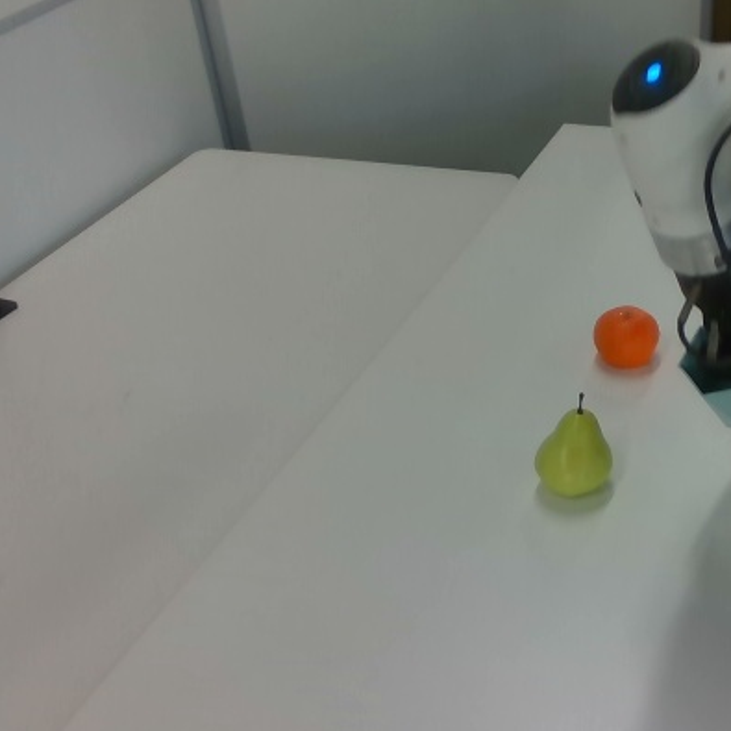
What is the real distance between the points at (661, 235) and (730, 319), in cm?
12.4
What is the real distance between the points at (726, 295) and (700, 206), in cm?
10.9
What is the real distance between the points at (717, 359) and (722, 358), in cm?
0.5
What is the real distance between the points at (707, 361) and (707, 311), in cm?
4.6
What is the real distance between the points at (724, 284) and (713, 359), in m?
0.078
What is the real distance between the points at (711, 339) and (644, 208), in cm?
14.9
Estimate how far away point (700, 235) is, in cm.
87.9
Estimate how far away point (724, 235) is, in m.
0.883
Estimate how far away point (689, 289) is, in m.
0.955
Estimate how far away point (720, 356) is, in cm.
98.0
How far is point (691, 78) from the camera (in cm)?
78.5
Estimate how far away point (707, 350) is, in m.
0.987
